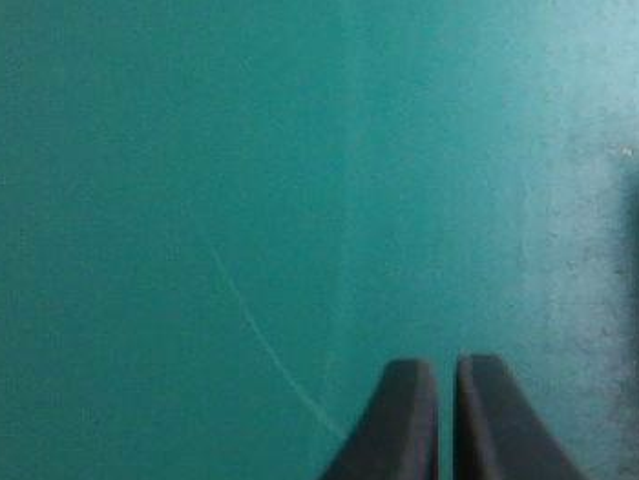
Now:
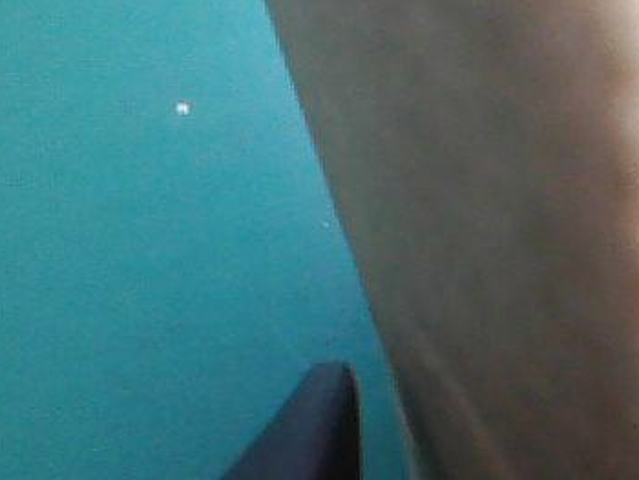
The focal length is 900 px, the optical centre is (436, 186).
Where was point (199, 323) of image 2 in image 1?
[614, 343]
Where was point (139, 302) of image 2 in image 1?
[564, 309]
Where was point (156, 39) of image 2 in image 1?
[626, 89]
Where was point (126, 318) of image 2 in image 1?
[549, 320]
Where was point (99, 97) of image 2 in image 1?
[565, 126]
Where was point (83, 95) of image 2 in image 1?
[551, 121]
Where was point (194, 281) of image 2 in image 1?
[617, 304]
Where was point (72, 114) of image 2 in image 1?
[538, 134]
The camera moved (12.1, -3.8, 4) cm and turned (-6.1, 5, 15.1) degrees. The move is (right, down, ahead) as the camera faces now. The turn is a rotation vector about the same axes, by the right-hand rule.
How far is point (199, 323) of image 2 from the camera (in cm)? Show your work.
Match in image 1: (614, 343)
Lens distortion: small
Without the rotation = (614, 343) rotated by (6.1, -5, -15.1) degrees = (554, 205)
Parallax in x = 554 - 199 = 355 px
Pixels from centre = 554 - 436 = 118 px
Depth = (focal length × move right - pixels from centre × move ahead) / parallax = (900 × 12.1 - 118 × 4) / 355 = (10890 - 472) / 355 = 10418 / 355 = 29.3 cm
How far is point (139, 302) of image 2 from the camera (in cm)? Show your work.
Match in image 1: (564, 309)
Lens distortion: small
Without the rotation = (564, 309) rotated by (6.1, -5, -15.1) degrees = (499, 186)
Parallax in x = 499 - 139 = 360 px
Pixels from centre = 499 - 436 = 63 px
Depth = (focal length × move right - pixels from centre × move ahead) / parallax = (900 × 12.1 - 63 × 4) / 360 = (10890 - 252) / 360 = 10638 / 360 = 29.6 cm
